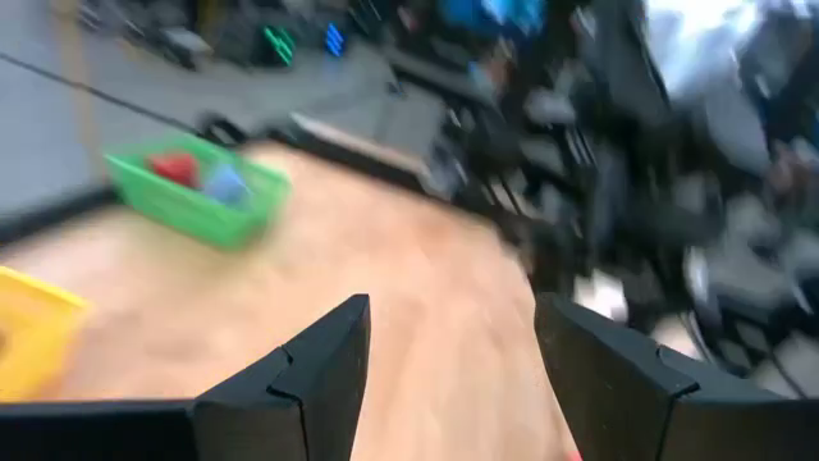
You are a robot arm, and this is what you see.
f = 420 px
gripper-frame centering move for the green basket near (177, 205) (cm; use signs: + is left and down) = [25.2, 6.0]
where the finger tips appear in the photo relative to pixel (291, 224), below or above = below
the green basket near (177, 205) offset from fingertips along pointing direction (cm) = 30.9
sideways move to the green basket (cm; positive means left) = 25.2
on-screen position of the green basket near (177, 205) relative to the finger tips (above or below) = above
